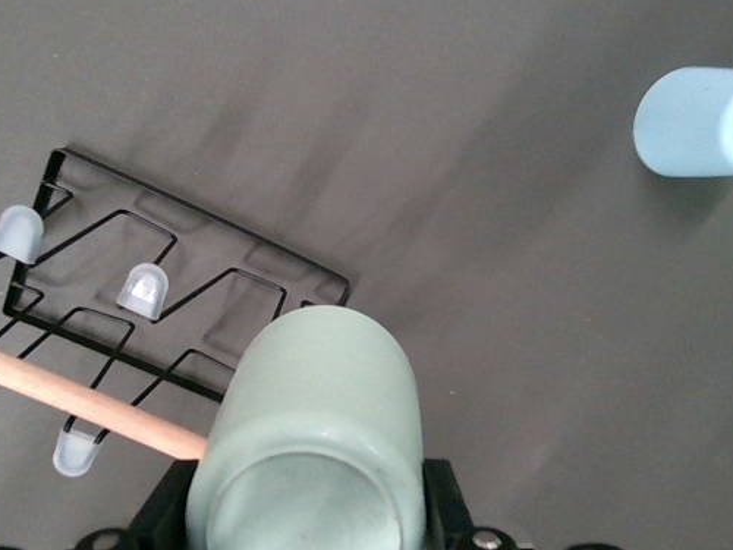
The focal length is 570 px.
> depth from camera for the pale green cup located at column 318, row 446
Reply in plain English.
The camera sees the pale green cup located at column 318, row 446 at a depth of 12.2 centimetres.
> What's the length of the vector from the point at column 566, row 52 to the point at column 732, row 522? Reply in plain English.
From the point at column 566, row 52 to the point at column 732, row 522 it is 45.0 centimetres.
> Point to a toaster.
I don't see a toaster.
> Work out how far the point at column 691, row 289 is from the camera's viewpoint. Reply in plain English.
Seen from the camera, the point at column 691, row 289 lies at a depth of 46.3 centimetres.
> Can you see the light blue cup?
Yes.
